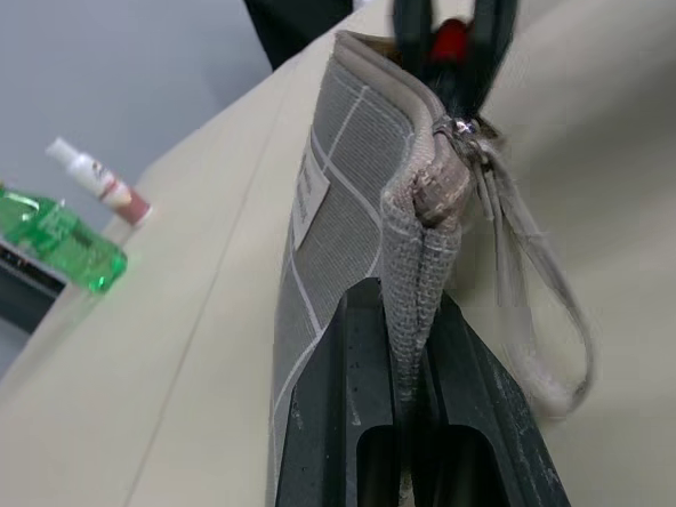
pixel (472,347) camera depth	0.07 meters.
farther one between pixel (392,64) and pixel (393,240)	Pixel (392,64).
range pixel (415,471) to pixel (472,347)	0.02 meters.
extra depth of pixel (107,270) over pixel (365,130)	0.41 meters.
